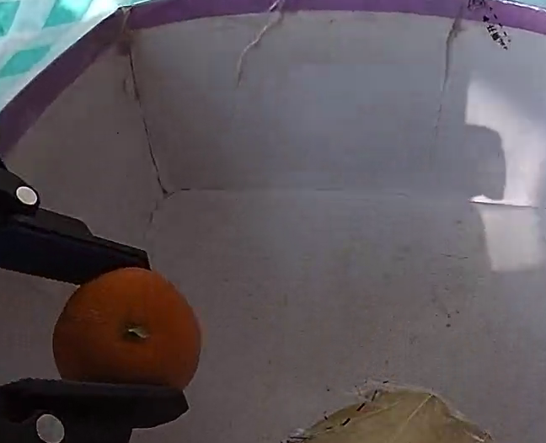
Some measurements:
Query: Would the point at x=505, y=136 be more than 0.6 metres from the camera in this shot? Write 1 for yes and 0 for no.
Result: 0
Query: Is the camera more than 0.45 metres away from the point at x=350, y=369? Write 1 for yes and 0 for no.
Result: 0
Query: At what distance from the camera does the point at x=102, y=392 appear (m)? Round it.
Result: 0.11
